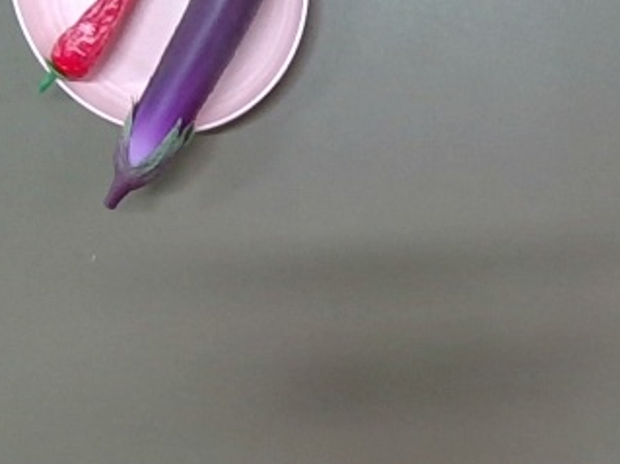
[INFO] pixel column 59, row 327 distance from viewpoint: 60.9 cm.
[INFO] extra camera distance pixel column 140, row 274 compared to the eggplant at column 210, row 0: 10.3 cm.
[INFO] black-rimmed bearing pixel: Can't see any black-rimmed bearing.
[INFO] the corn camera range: Corn not found.
